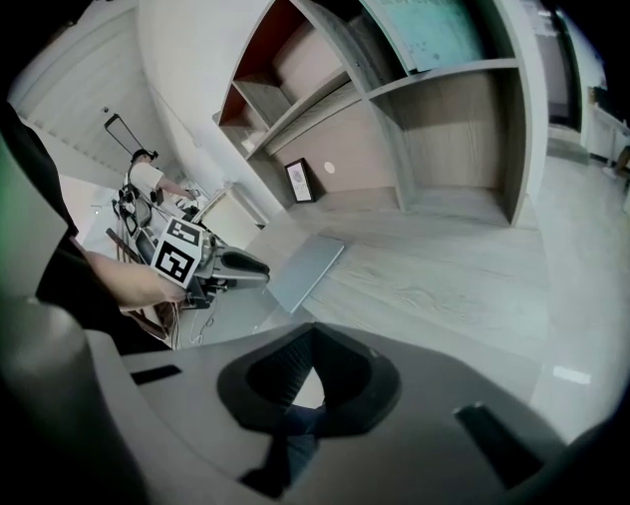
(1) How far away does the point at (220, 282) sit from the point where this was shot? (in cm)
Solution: About 22.8 centimeters.
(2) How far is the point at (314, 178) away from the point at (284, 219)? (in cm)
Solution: I get 25.0 centimeters.
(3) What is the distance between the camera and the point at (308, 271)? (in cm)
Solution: I'd say 38.9 centimeters.
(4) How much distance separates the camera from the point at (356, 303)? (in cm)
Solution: The camera is 27.1 centimeters from the point at (356, 303).
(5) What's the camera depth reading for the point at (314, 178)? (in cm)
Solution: 65.4 centimeters or so.
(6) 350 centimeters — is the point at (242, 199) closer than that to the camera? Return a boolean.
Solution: True
